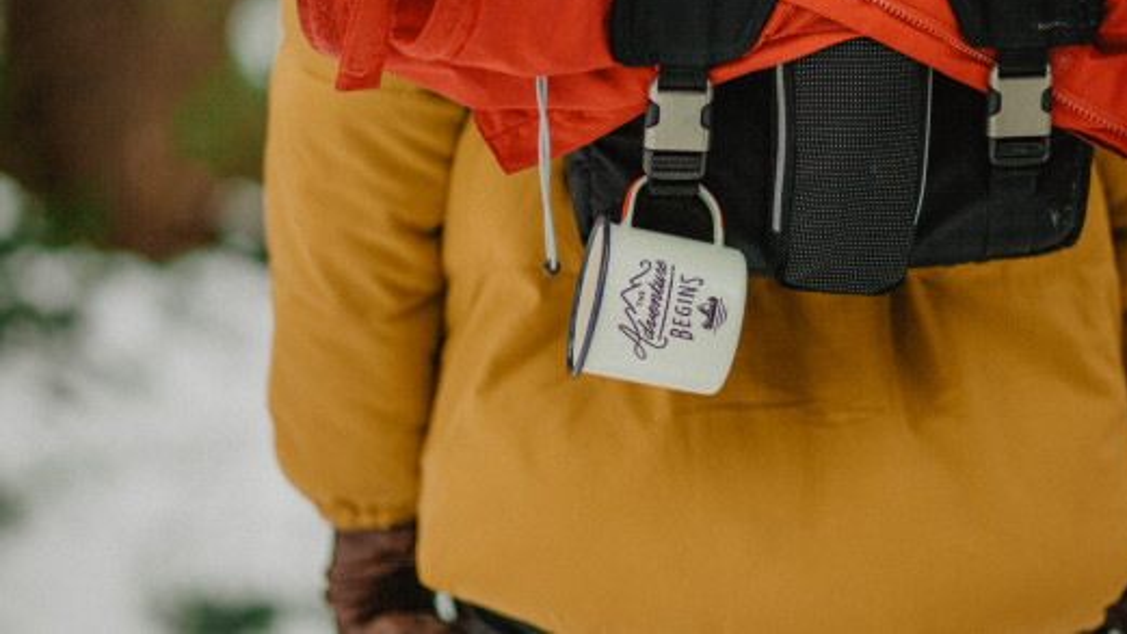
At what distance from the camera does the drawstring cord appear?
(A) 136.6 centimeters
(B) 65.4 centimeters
(B)
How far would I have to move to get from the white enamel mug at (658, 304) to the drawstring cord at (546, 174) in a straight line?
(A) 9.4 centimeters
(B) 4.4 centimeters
(A)
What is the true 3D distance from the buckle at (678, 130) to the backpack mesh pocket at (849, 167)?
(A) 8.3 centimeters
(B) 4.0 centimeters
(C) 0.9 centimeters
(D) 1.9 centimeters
(A)
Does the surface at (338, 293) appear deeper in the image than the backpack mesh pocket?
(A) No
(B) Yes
(B)
